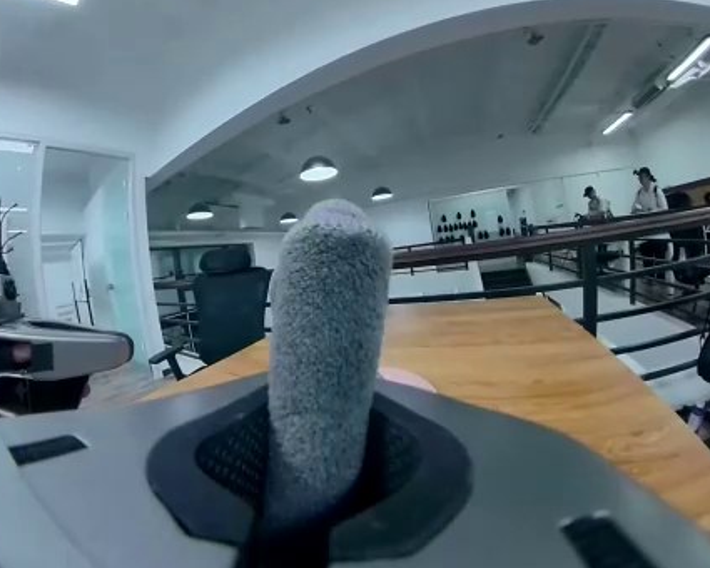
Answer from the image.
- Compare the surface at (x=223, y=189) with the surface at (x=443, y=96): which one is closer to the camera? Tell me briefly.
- The surface at (x=443, y=96) is closer to the camera.
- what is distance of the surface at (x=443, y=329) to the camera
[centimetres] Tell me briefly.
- Maybe 81 cm.
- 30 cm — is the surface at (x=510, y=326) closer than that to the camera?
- No
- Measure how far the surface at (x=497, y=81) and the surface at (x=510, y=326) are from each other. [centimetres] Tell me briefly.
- approx 404 cm
